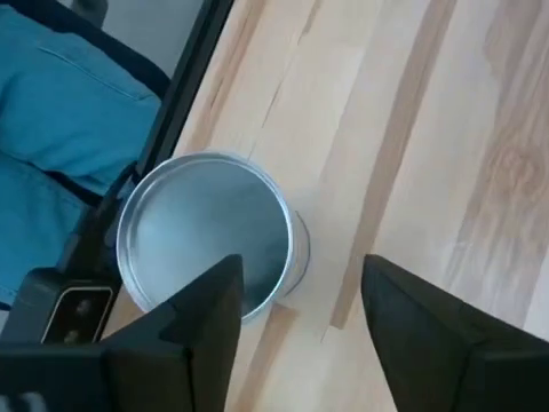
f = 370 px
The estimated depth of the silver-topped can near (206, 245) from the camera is 14.1cm.
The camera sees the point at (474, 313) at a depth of 7.0cm.
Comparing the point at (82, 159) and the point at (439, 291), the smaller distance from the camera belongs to the point at (439, 291).
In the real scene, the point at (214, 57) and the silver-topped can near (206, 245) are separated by 15.7cm, point to point.
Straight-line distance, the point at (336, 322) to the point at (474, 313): 15.0cm.
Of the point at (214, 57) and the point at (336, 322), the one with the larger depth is the point at (214, 57).
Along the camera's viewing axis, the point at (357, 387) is 20.6cm out.
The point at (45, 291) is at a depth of 18.4cm.
